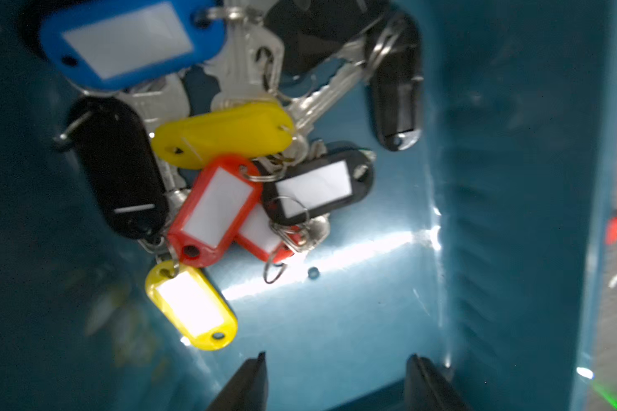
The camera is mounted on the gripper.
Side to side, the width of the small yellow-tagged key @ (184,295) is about 2.2 cm.
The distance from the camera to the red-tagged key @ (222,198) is 10.5 cm.
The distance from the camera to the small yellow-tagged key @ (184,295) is 11.5 cm.
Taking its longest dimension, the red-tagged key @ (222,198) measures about 4.6 cm.
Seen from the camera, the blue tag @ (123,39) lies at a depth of 7.8 cm.
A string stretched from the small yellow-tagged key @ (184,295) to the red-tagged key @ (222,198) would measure 4.3 cm.
